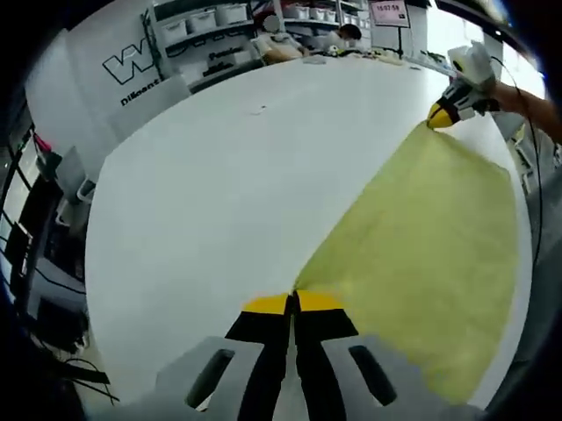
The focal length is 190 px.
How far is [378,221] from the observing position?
0.151 metres

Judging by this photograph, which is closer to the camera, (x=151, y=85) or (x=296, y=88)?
(x=296, y=88)

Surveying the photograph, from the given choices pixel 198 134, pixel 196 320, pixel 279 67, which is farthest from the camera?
pixel 279 67

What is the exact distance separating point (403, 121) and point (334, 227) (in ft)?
0.891

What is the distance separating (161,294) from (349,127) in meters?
0.332

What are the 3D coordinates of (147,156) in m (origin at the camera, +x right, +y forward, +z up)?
(-0.319, 0.335, 0.125)

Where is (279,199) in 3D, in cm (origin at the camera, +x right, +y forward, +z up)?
(-0.5, 18.9, 1.1)

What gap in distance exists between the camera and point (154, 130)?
45.8cm

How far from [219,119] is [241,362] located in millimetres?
424

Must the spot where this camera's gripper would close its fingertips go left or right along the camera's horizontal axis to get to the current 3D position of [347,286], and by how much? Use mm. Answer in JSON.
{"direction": "right", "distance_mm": 48}

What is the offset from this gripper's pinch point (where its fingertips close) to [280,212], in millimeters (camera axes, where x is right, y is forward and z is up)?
(-2, 54, 48)

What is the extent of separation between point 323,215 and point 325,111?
0.770 feet

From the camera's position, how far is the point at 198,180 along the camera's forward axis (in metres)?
0.234

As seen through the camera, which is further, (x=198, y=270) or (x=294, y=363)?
(x=198, y=270)

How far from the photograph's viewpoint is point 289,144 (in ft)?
0.817

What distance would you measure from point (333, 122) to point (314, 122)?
31 millimetres

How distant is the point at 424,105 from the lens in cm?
31.9

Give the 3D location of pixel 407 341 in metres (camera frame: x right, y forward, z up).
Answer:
(0.090, 0.088, -0.096)

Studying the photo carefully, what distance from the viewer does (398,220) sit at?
14.7 centimetres

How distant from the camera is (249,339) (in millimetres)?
61

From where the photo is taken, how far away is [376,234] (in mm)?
144

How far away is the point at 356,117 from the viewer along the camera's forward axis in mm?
280

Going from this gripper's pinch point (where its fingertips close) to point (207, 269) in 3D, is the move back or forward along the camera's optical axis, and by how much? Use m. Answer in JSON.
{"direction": "forward", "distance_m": 0.028}

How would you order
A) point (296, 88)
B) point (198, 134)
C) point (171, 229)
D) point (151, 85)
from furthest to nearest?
point (151, 85)
point (296, 88)
point (198, 134)
point (171, 229)

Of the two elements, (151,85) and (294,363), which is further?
(151,85)

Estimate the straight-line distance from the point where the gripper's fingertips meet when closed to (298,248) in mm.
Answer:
37

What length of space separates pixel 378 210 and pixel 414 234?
1.61 inches
